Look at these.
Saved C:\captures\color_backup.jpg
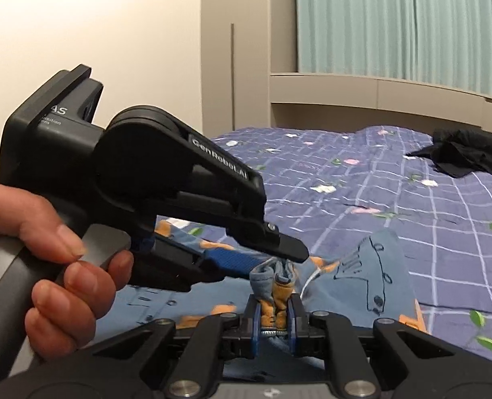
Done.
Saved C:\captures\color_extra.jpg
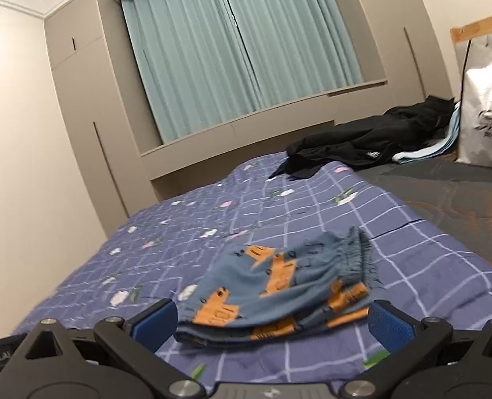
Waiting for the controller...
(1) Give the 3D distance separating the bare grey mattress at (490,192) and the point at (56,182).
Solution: 229.4 centimeters.
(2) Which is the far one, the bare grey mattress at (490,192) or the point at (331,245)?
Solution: The bare grey mattress at (490,192).
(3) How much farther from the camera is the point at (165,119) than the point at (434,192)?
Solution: 187.5 centimeters.
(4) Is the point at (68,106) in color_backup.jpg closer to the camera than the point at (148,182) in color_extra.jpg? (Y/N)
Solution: Y.
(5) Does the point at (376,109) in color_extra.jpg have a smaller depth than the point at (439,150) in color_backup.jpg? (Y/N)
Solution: N.
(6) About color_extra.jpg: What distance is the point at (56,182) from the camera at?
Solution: 182.1 centimeters.
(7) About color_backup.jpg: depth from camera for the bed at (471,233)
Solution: 33.9 centimeters.
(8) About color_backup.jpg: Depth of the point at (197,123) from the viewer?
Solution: 215.6 centimeters.
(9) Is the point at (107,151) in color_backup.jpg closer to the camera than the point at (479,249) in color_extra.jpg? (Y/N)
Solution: Y.
